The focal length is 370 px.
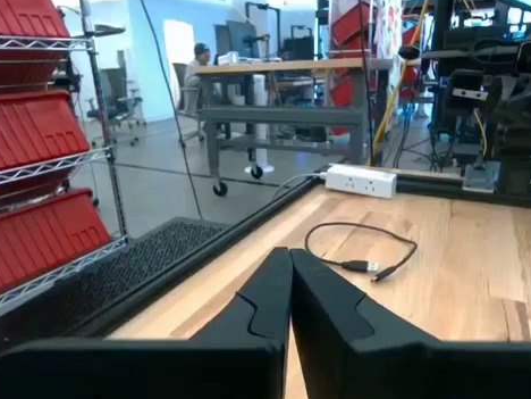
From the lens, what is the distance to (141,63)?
15.638 ft

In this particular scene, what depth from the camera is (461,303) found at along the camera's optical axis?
0.39 meters

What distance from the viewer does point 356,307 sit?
6.9cm

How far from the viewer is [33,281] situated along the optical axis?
3.561 ft

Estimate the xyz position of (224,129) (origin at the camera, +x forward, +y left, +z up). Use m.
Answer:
(3.182, 0.358, 0.596)

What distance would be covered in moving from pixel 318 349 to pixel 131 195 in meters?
2.98

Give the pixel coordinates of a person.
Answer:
[200,54]

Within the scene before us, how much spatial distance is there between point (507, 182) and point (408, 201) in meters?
0.17

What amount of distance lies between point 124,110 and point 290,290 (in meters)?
5.02

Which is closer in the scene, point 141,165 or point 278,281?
point 278,281

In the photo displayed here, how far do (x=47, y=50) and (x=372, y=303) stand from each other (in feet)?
4.34

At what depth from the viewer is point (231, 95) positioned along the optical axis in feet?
9.68

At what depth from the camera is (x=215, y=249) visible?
1.683ft

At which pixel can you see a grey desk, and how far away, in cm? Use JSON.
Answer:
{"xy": [283, 113], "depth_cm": 229.7}

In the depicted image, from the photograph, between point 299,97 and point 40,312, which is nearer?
point 40,312

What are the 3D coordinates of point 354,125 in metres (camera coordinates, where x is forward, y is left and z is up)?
(2.122, -0.510, 0.422)

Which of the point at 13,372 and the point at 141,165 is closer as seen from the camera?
the point at 13,372

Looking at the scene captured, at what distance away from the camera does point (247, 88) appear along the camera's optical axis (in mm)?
2840

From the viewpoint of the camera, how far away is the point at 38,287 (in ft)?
3.60
